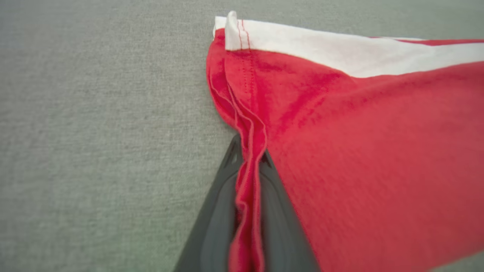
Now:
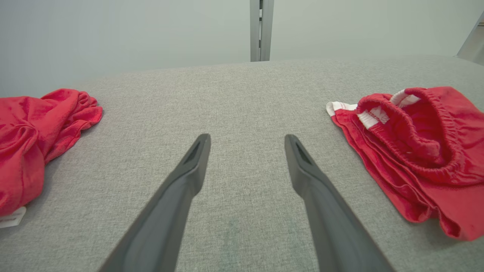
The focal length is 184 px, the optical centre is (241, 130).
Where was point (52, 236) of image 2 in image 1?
out of view
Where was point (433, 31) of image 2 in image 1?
out of view
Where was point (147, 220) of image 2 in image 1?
on the gripper
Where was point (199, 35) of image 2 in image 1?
out of view
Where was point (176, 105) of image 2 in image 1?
[98, 82]
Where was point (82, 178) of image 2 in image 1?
out of view
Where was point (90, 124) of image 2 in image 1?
out of view
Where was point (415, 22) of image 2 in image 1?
out of view
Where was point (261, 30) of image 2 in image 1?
out of view
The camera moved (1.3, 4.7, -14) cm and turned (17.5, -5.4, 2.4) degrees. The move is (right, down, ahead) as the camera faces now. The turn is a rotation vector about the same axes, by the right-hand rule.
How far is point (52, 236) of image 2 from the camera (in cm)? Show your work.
Match in image 1: out of view, so can't triangulate
Depth ≈ 14.2 cm
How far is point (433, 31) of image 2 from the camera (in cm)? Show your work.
Match in image 1: out of view, so can't triangulate
Depth ≈ 71.8 cm
